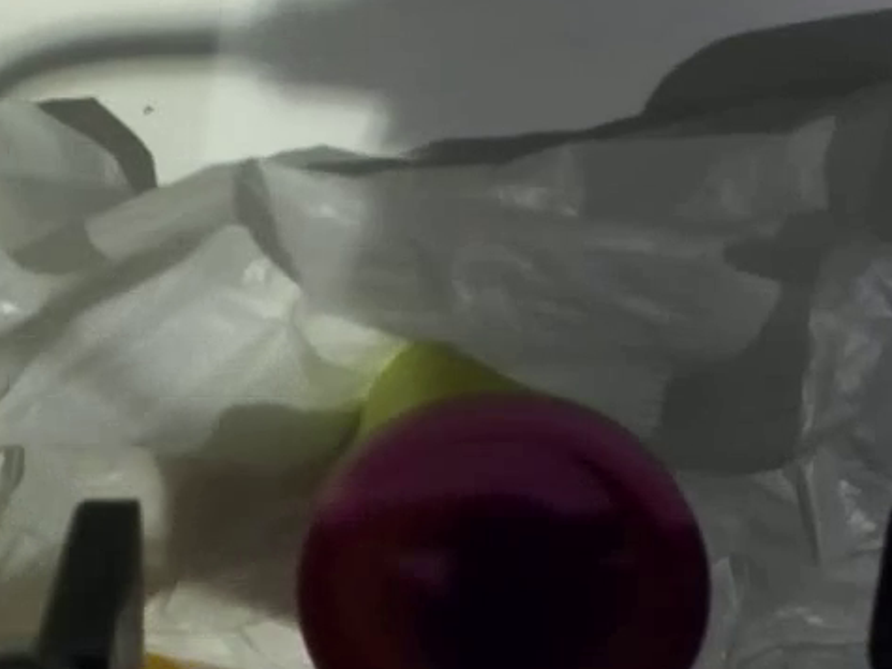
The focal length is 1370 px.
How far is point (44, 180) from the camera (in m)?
0.181
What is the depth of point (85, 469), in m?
0.207
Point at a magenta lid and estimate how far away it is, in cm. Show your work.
Position in the image: (503, 585)
Edges: (313, 515), (695, 656)
Size in pixels = √((695 − 313)² + (656 − 515)²) = 407 px
Physical size ≈ 5.0 cm
Depth = focal length × physical size / size in pixels = 1370 × 5.0 / 407 = 16.8 cm
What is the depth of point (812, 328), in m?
0.172
